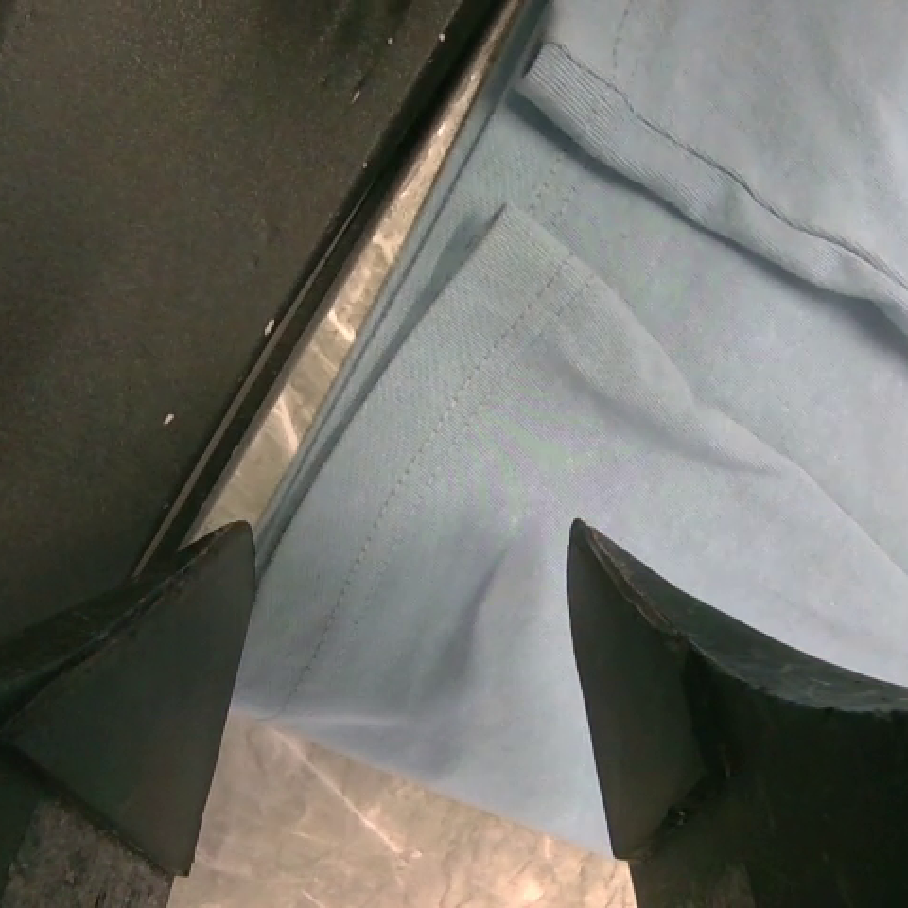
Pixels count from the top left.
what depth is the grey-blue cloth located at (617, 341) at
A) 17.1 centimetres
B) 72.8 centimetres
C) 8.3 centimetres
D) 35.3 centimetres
A

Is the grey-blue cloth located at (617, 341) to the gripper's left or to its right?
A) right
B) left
A

